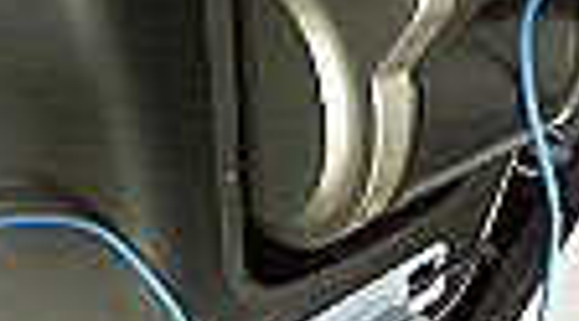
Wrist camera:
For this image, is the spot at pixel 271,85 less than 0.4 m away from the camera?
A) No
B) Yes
B)
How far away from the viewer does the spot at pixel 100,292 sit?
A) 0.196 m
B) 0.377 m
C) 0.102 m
A)
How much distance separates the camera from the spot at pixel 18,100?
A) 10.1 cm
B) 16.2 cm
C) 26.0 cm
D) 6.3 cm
B)
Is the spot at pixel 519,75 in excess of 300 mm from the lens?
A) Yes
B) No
B)
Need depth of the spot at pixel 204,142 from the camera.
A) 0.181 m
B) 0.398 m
A)
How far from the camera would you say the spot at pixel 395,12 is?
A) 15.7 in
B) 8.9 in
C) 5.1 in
C)
